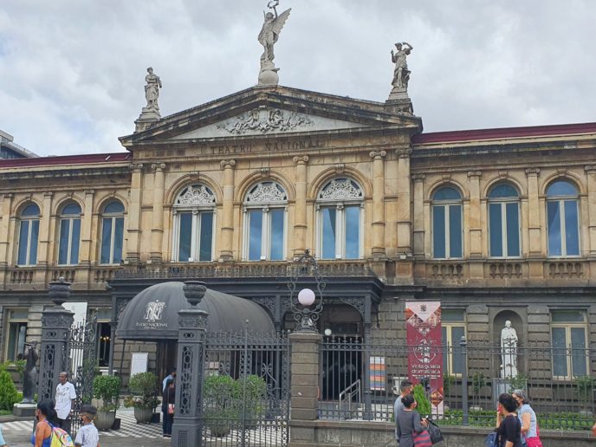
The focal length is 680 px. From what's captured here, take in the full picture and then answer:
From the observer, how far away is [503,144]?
28.0m

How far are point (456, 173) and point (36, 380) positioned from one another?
728 inches

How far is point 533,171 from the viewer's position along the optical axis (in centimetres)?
2799

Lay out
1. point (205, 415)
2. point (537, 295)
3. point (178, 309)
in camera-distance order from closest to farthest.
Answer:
1. point (205, 415)
2. point (178, 309)
3. point (537, 295)

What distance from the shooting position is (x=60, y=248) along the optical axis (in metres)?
33.4

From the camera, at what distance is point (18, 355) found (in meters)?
31.8

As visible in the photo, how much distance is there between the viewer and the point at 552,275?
88.9 ft

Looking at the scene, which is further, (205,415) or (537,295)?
(537,295)

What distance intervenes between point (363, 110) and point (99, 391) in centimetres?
1549

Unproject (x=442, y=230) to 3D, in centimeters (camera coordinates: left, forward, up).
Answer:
(-608, 2880, -32)

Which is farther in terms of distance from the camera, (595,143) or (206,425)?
(595,143)

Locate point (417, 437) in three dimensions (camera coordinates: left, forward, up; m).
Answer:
(-1.91, 10.77, -3.42)

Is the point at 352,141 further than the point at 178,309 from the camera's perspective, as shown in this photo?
Yes

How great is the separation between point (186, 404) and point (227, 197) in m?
14.8

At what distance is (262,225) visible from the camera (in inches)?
1173

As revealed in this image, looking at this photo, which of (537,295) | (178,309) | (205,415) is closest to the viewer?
(205,415)

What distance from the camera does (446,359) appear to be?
2416cm

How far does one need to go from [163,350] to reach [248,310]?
18.7ft

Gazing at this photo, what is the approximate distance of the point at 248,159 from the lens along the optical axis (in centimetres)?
3011

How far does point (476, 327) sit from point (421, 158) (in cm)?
739

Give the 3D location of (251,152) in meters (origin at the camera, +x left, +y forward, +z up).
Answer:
(2.04, 30.05, 3.10)

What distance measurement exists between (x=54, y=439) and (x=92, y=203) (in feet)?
84.7

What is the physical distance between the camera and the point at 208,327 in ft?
63.6
